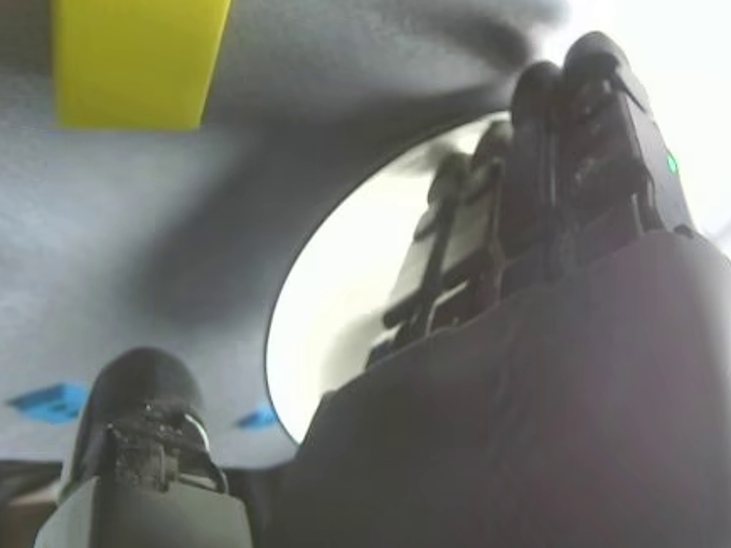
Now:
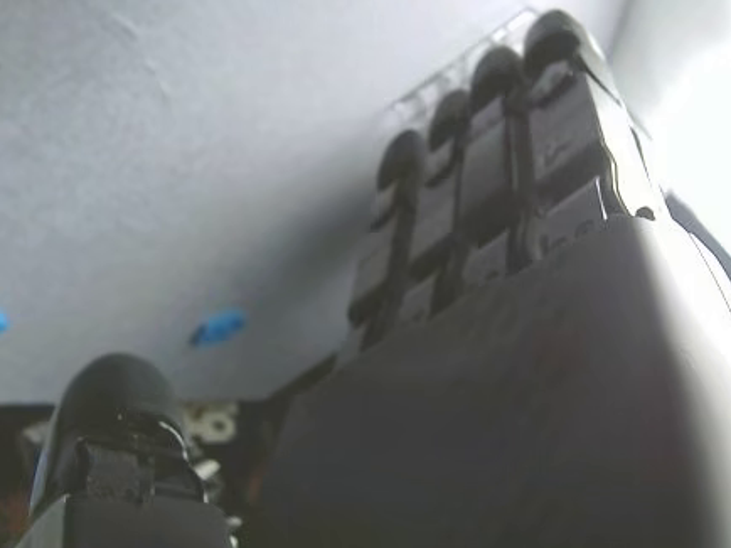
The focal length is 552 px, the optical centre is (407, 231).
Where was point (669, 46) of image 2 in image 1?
out of view
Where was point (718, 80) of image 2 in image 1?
out of view
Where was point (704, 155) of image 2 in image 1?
out of view
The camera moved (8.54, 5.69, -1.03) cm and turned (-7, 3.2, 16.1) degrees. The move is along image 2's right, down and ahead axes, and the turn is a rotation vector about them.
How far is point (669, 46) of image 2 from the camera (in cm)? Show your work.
Same point in image 1: out of view, so can't triangulate
Depth ≈ 48.1 cm
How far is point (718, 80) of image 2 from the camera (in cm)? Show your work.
Same point in image 1: out of view, so can't triangulate
Depth ≈ 46.3 cm
